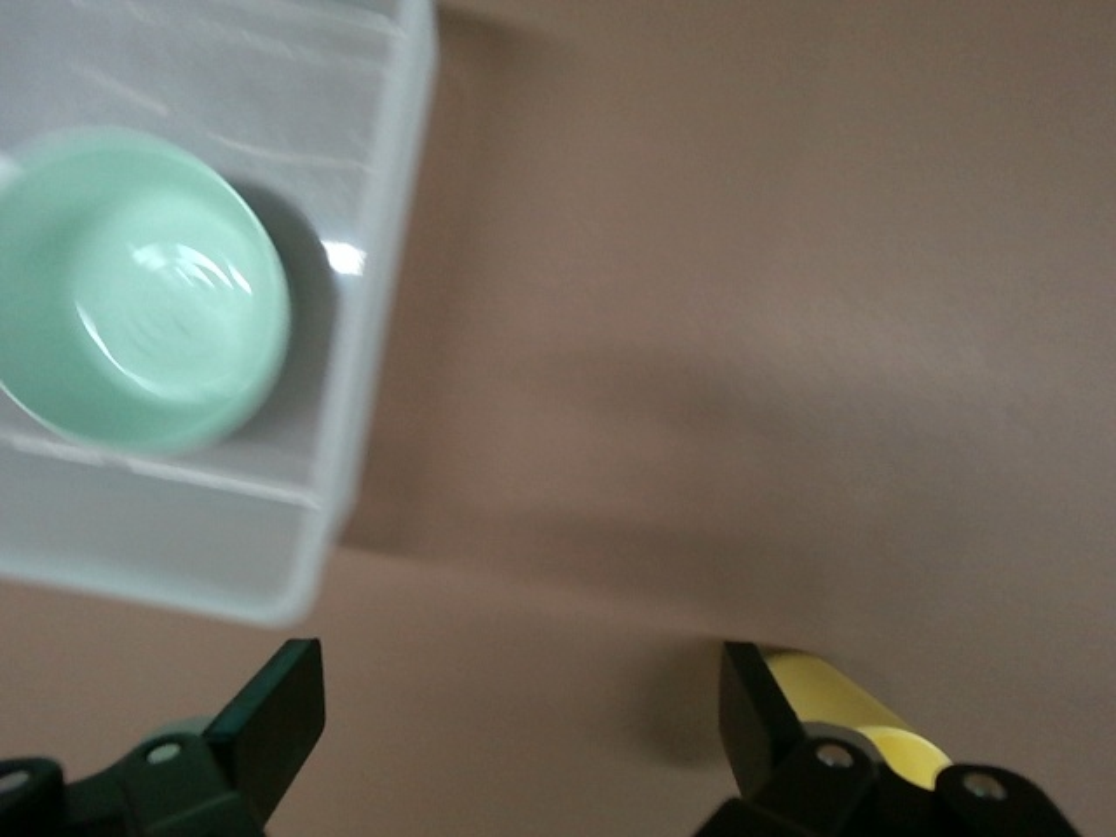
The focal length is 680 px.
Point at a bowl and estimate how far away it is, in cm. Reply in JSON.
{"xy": [145, 300], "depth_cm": 30.2}
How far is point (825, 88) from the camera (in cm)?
30.9
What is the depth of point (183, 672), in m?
0.331
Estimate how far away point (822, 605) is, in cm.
35.1
